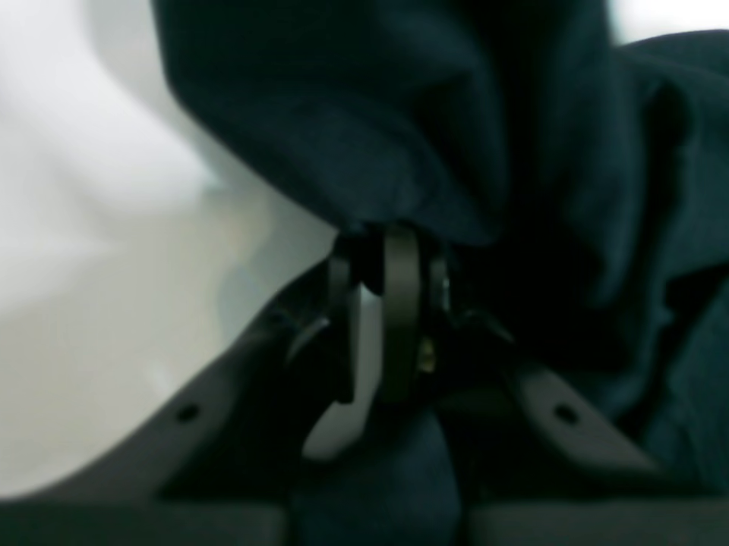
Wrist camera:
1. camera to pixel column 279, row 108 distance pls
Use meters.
0.125
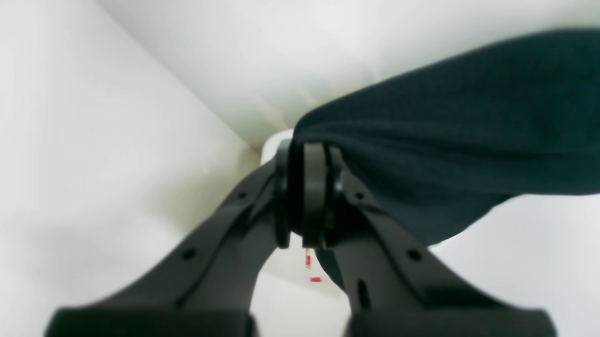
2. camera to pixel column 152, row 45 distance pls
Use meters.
0.534
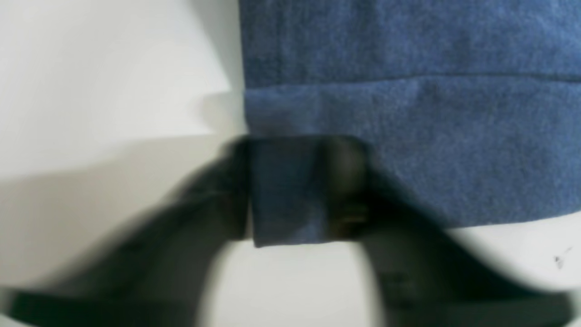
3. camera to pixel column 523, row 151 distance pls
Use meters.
0.119
